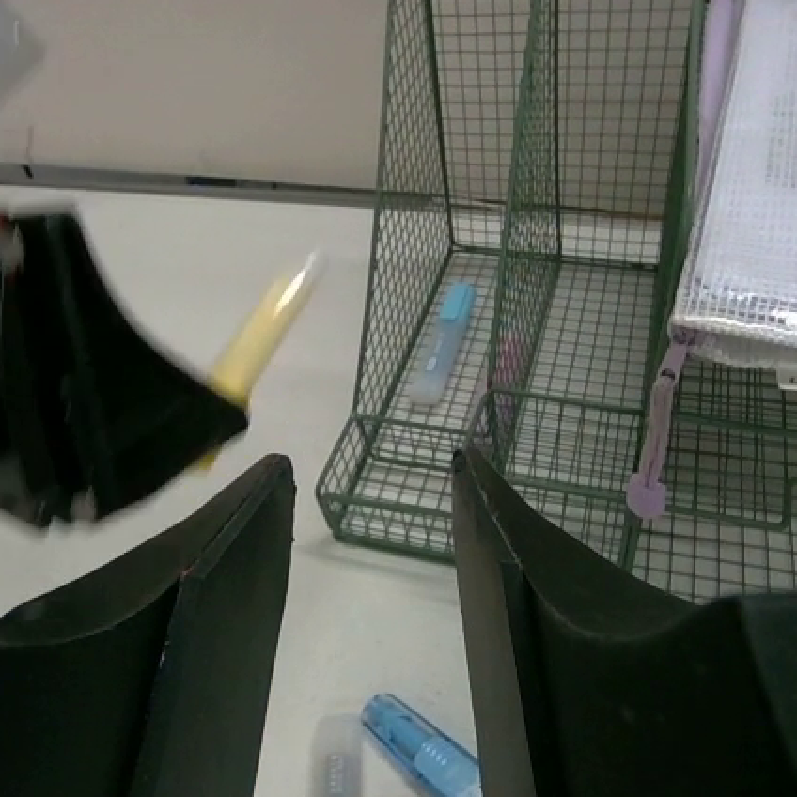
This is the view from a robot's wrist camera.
How far is the blue marker at (425,391) from where the fingertips are? Round it.
=> 37 cm
Q: how far are the fingertips from the yellow marker at (250,350)? Round it.
=> 17 cm
to reach the blue pen at (418,745) do the jaws go right?
=> yep
